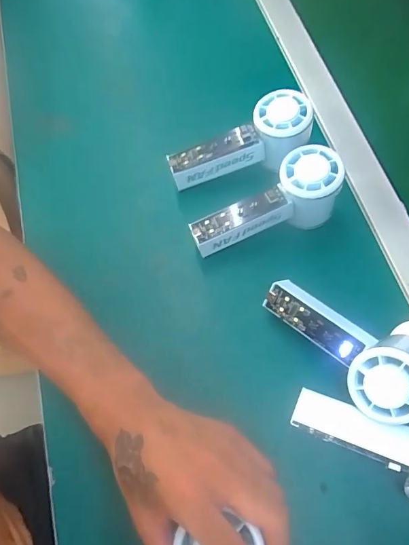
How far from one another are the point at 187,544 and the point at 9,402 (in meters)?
1.081

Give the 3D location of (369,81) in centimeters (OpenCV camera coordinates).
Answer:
(57.0, -62.2, 138.1)

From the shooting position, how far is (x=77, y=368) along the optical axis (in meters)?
0.289

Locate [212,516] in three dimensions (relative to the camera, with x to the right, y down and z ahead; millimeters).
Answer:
(5, 149, 208)

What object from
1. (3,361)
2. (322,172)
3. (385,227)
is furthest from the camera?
(3,361)

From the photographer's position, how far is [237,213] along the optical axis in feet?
1.220

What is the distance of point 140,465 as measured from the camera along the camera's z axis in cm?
24.2

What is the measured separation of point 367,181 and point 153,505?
1.258 ft

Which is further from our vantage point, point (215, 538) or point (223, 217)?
point (223, 217)

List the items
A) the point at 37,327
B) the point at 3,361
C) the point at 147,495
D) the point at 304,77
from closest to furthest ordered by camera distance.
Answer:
the point at 147,495 → the point at 37,327 → the point at 304,77 → the point at 3,361

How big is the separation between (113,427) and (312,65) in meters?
0.523

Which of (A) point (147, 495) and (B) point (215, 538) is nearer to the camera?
(B) point (215, 538)

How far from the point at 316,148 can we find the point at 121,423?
29.2 centimetres

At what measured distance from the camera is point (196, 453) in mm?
239

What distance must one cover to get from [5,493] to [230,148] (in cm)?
44.3

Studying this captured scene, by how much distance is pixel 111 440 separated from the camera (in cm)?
26.5

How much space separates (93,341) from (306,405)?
180 millimetres

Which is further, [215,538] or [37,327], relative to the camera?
[37,327]

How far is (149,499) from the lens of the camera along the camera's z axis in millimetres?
228

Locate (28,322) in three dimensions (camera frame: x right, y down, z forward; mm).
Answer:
(-137, 45, 305)

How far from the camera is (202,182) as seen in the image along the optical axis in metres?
0.432

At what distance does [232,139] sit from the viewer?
406 mm

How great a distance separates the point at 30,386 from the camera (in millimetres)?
1150
